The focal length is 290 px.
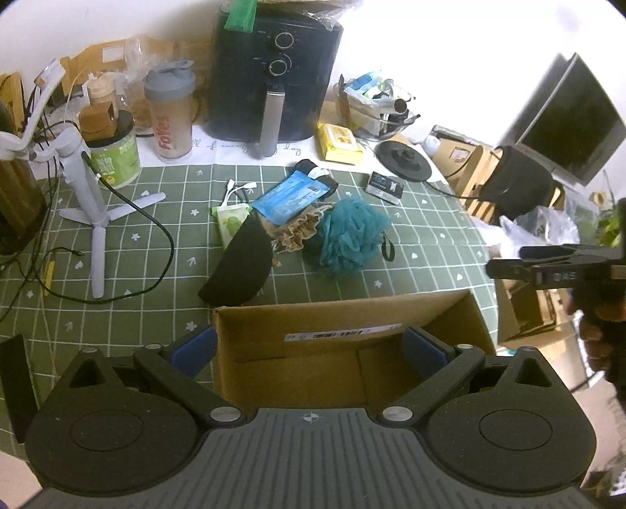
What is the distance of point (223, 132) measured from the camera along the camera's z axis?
1.788 ft

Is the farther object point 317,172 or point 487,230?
point 487,230

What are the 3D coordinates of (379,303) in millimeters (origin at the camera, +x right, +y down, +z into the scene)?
(61, 38, 249)

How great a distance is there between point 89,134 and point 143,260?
22.8 cm

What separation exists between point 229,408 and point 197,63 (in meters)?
0.852

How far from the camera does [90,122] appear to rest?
1.004ft

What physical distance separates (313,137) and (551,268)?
0.587 meters

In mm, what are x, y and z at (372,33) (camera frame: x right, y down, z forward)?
(187, -685, 664)

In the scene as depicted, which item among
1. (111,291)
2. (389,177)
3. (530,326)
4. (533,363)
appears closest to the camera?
(533,363)

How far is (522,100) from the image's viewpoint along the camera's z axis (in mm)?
846

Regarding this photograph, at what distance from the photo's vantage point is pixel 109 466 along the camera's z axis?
3.5cm

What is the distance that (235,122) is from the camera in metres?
0.523

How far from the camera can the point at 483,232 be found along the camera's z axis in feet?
2.167

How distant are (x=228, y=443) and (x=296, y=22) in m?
0.534

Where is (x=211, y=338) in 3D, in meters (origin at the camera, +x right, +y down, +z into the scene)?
(-0.045, 0.036, 0.125)

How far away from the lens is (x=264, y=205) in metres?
0.473

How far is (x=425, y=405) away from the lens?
0.201 feet

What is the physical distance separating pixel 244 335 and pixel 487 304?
487mm

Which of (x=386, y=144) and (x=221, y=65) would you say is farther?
(x=386, y=144)

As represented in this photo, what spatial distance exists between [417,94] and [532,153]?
678 millimetres

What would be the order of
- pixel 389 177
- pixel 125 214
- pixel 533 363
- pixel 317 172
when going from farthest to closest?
pixel 389 177, pixel 317 172, pixel 125 214, pixel 533 363

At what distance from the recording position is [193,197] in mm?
468

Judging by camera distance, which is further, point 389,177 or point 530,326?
point 530,326
